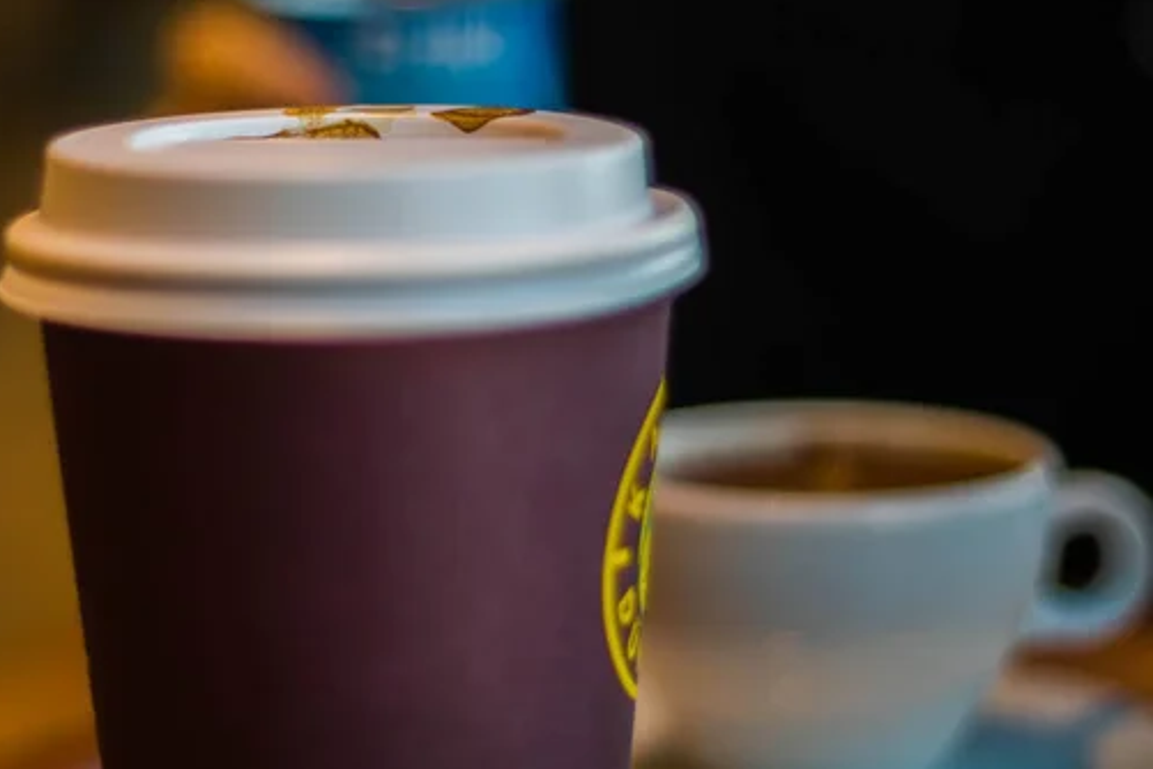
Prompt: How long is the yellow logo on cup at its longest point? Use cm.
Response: 4.2

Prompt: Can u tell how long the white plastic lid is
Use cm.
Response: 8.6

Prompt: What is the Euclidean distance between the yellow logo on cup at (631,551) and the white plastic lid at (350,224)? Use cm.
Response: 6.8

